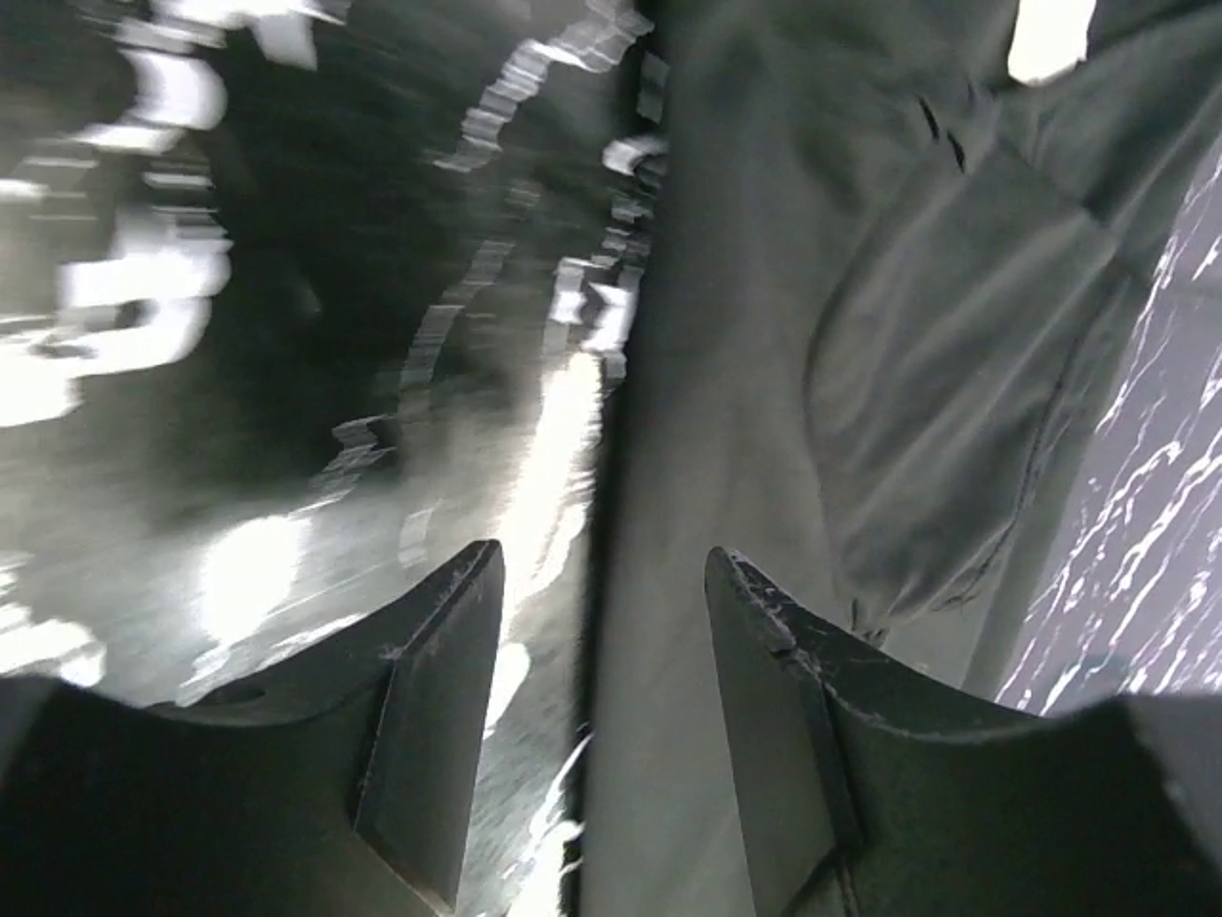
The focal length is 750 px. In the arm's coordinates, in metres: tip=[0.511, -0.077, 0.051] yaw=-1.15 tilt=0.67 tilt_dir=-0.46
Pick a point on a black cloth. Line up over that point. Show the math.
Black cloth: pixel (909, 243)
Where the gripper would land: (526, 488)
Offset right in the picture ~ 0.118 m
Offset up in the picture ~ 0.049 m
Picture right, in the arm's axes = (cos(yaw), sin(yaw)) = (cos(-1.15), sin(-1.15)) = (0.408, -0.913)
Picture up, in the arm's axes = (-sin(yaw), cos(yaw)) = (0.913, 0.408)
Move = offset right * picture right + offset up * picture up = 0.118 * (0.408, -0.913) + 0.049 * (0.913, 0.408) = (0.093, -0.088) m
Target = tip + move = (0.511, -0.077) + (0.093, -0.088) = (0.604, -0.165) m
Distance to move = sqrt(0.093**2 + (-0.088)**2) = 0.128 m
Lined up already (within 0.02 m)? 0.128 >= 0.02, so no
